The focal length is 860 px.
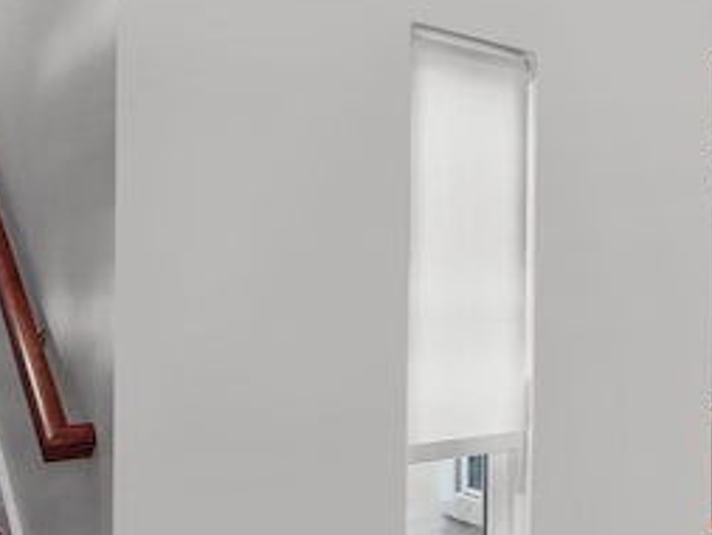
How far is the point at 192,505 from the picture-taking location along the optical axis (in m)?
1.82

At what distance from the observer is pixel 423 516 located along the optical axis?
7.47 feet

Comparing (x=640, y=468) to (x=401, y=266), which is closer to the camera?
(x=401, y=266)

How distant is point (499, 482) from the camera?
7.79 feet

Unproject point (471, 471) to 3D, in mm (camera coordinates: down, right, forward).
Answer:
(579, 334, 2387)

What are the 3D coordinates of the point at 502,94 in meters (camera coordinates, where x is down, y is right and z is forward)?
(-0.48, 0.41, 2.35)

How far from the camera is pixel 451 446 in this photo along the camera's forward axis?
7.35ft

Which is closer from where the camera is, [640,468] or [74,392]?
[74,392]

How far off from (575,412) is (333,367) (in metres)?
0.84

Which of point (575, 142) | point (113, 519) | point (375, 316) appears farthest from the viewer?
point (575, 142)

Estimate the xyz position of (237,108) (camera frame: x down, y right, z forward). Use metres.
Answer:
(-0.34, -0.24, 1.90)

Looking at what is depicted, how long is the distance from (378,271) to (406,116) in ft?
1.29

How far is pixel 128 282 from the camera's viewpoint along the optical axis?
1.76 metres

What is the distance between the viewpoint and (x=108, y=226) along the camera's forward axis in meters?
1.79

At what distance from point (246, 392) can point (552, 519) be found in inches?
40.8

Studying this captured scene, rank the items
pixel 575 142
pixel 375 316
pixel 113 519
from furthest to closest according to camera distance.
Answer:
pixel 575 142 > pixel 375 316 > pixel 113 519

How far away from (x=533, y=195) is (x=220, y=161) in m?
0.92

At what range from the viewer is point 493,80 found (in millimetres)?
2340

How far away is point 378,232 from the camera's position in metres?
2.07

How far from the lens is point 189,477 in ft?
5.96

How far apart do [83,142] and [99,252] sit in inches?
11.0

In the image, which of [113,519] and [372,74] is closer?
[113,519]

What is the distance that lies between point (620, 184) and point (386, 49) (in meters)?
0.91
